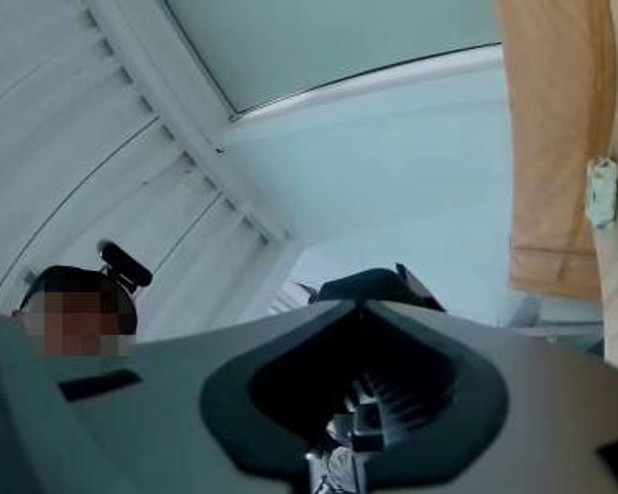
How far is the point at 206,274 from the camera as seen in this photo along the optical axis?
6.456 ft

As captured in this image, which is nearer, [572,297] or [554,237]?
[554,237]

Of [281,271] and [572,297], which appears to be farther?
[281,271]

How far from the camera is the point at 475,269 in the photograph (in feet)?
4.069

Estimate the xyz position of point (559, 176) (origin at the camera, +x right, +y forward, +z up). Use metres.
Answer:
(0.748, 0.489, 0.164)

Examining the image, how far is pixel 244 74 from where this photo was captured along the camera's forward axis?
1.140 metres

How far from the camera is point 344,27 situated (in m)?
0.640

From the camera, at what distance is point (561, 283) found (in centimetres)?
83.6

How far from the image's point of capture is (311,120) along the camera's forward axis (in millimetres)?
929

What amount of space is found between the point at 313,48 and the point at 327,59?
8.2cm

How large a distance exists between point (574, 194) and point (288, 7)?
1263 millimetres

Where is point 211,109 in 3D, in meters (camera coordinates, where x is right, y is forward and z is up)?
(-0.684, 1.442, 0.863)

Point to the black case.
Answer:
(370, 289)

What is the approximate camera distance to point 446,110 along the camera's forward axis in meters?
0.594

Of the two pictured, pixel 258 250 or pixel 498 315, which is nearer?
pixel 498 315

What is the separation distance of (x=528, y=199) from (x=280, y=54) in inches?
46.96

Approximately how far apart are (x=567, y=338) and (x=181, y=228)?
2.438m

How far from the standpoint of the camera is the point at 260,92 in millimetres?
1183
